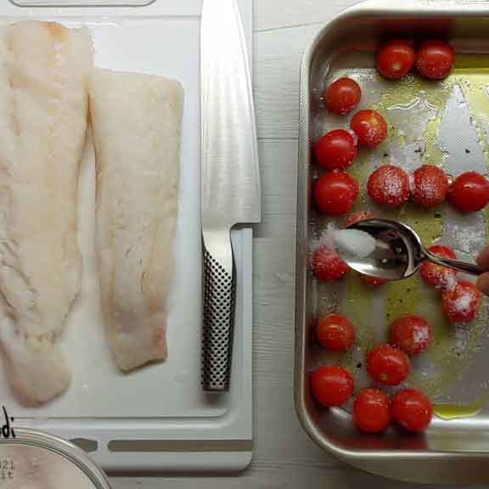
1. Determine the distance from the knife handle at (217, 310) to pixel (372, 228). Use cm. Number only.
14.5
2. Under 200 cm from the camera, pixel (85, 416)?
Yep.
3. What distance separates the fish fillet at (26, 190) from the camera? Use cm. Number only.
73.9
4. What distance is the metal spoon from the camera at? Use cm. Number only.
71.5
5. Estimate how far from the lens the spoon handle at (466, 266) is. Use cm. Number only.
62.1
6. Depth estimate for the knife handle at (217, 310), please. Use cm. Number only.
74.2
